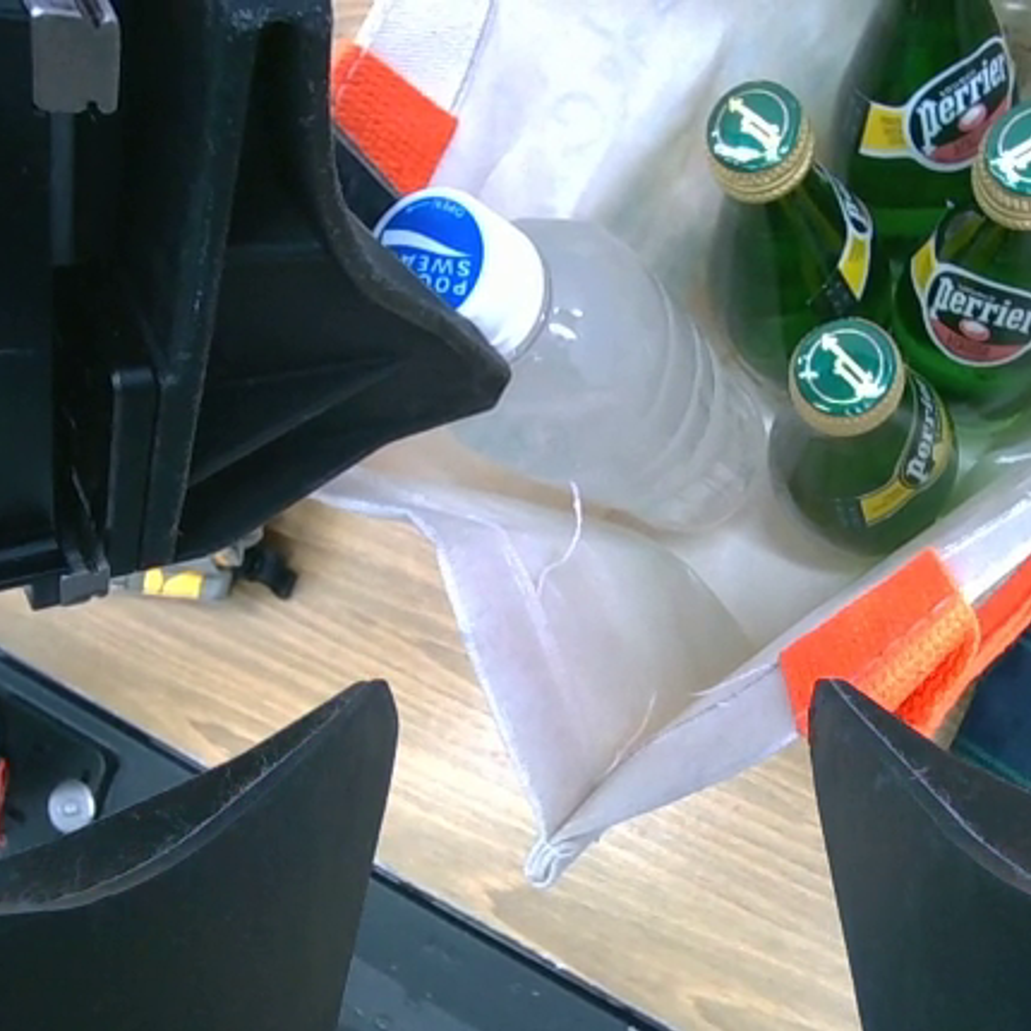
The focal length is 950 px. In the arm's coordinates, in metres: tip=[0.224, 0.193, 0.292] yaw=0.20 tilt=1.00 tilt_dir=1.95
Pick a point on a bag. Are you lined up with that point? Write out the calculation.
Bag: pixel (646, 670)
Where the gripper would land if lowered straight down: (683, 698)
Error right in the image ≈ -0.020 m
Error up in the image ≈ 0.006 m
Image right, in the arm's axes = (cos(yaw), sin(yaw)) = (cos(0.20), sin(0.20)) = (0.980, 0.199)
Image up, in the arm's axes = (-sin(yaw), cos(yaw)) = (-0.199, 0.980)
Move = error right × image right + error up × image up = -0.020 × (0.980, 0.199) + 0.006 × (-0.199, 0.980) = (-0.021, 0.002) m
Goal = tip + move = (0.224, 0.193) + (-0.021, 0.002) = (0.203, 0.195) m
Length of the move = √((-0.021)² + 0.002²) = 0.021 m
Lined up (within 0.02 m)? 0.021 ≥ 0.02, so no
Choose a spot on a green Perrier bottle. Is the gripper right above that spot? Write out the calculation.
Green Perrier bottle: pixel (998, 293)
Where the gripper would land if lowered straight down: (683, 698)
Error right in the image ≈ 0.079 m
Error up in the image ≈ 0.115 m
Image right, in the arm's axes = (cos(yaw), sin(yaw)) = (cos(0.20), sin(0.20)) = (0.980, 0.199)
Image up, in the arm's axes = (-sin(yaw), cos(yaw)) = (-0.199, 0.980)
Move = error right × image right + error up × image up = 0.079 × (0.980, 0.199) + 0.115 × (-0.199, 0.980) = (0.055, 0.128) m
Goal = tip + move = (0.224, 0.193) + (0.055, 0.128) = (0.279, 0.321) m
Length of the move = √(0.055² + 0.128²) = 0.139 m
Lined up (within 0.02 m)? 0.139 ≥ 0.02, so no
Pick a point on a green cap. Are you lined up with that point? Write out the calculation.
Green cap: pixel (849, 370)
Where the gripper would land if lowered straight down: (683, 698)
Error right in the image ≈ 0.037 m
Error up in the image ≈ 0.079 m
Image right, in the arm's axes = (cos(yaw), sin(yaw)) = (cos(0.20), sin(0.20)) = (0.980, 0.199)
Image up, in the arm's axes = (-sin(yaw), cos(yaw)) = (-0.199, 0.980)
Move = error right × image right + error up × image up = 0.037 × (0.980, 0.199) + 0.079 × (-0.199, 0.980) = (0.021, 0.085) m
Goal = tip + move = (0.224, 0.193) + (0.021, 0.085) = (0.245, 0.278) m
Length of the move = √(0.021² + 0.085²) = 0.088 m
Lined up (within 0.02 m)? 0.088 ≥ 0.02, so no
